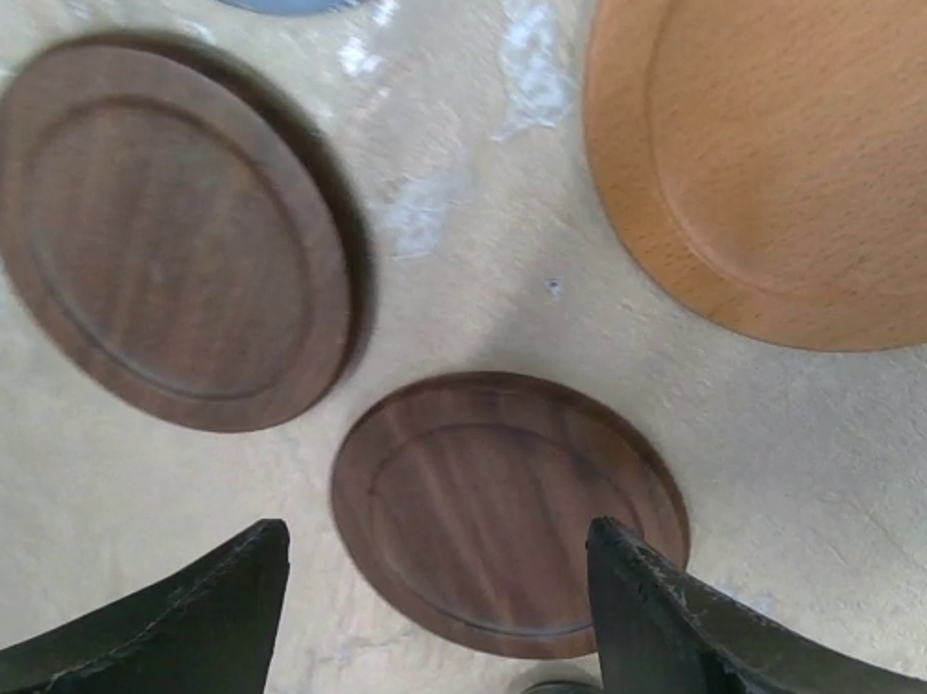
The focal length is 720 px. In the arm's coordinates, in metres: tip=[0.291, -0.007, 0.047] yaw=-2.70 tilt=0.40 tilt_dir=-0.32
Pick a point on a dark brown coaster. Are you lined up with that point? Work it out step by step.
Dark brown coaster: pixel (473, 480)
Going straight down, the gripper lands at: (471, 465)
Offset right in the image ≈ 0.000 m
Offset up in the image ≈ -0.004 m
Image right, in the arm's axes = (cos(yaw), sin(yaw)) = (cos(-2.70), sin(-2.70)) = (-0.904, -0.427)
Image up, in the arm's axes = (-sin(yaw), cos(yaw)) = (0.427, -0.904)
Move = offset right × image right + offset up × image up = 0.000 × (-0.904, -0.427) + (-0.004) × (0.427, -0.904) = (-0.002, 0.004) m
Target = tip + move = (0.291, -0.007) + (-0.002, 0.004) = (0.289, -0.003) m
Distance to move = √((-0.002)² + 0.004²) = 0.004 m
Lined up (within 0.02 m)? 0.004 < 0.02, so yes
